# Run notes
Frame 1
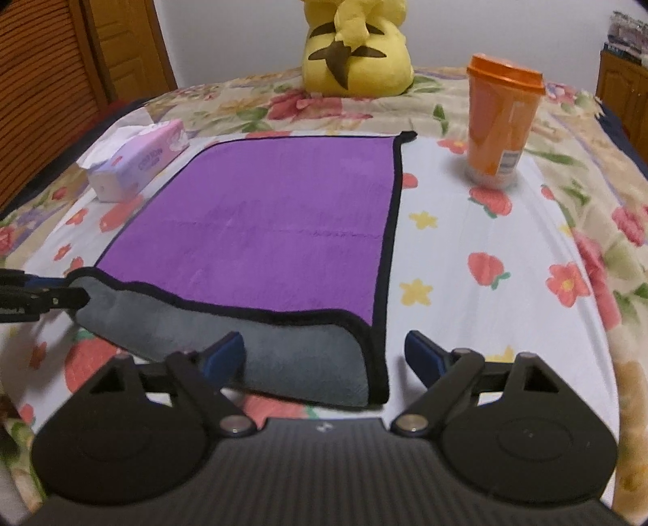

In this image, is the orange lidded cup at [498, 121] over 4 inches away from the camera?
Yes
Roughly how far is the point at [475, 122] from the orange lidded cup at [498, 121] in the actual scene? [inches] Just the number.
1.2
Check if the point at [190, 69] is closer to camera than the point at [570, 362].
No
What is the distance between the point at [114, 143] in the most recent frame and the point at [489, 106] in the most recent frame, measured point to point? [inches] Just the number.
19.6
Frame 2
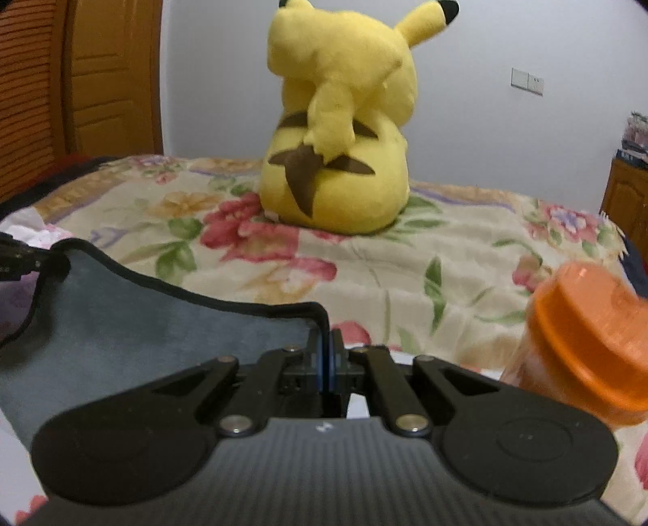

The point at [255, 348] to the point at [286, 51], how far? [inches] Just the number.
14.5
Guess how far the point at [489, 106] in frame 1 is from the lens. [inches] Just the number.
8.6
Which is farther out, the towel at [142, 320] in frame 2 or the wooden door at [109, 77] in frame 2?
wooden door
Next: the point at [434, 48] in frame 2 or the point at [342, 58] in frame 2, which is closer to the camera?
point at [342, 58] in frame 2
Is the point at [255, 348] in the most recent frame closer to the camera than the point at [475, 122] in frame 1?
Yes
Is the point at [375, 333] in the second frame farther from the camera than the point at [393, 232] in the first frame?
Yes
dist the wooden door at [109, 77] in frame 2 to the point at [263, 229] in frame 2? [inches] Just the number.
59.4
